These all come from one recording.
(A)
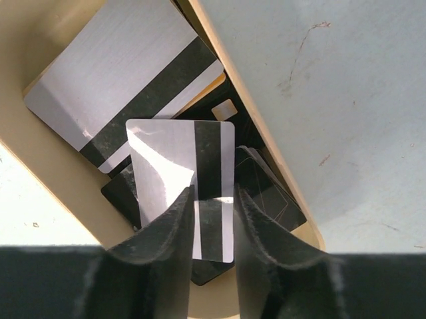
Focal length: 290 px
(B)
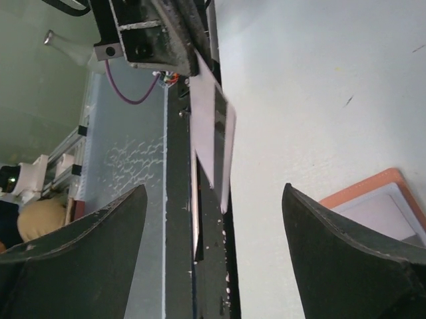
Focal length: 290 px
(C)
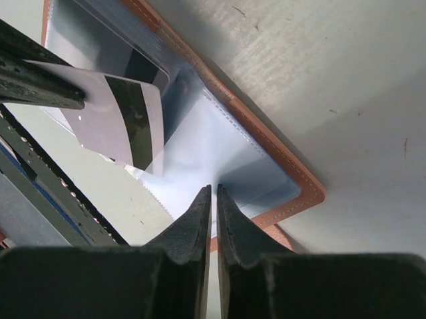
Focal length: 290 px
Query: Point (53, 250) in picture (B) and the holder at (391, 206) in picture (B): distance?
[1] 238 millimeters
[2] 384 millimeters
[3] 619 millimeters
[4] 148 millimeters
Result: 1
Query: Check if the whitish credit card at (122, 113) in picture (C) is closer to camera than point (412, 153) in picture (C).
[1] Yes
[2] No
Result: 2
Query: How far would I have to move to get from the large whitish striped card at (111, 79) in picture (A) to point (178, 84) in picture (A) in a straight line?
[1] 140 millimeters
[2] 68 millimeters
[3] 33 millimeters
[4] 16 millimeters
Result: 3
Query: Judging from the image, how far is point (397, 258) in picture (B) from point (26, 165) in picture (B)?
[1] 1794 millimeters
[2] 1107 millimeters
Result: 2
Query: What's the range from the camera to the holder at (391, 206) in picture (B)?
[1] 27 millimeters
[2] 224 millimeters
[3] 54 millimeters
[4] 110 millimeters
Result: 2
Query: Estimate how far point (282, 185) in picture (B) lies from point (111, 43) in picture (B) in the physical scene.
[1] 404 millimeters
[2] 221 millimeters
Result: 2
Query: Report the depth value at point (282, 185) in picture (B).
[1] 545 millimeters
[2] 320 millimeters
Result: 2
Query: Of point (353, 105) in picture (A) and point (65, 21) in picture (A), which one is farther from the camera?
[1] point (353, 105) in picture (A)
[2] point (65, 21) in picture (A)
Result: 1
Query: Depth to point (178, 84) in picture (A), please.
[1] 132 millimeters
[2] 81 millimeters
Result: 1
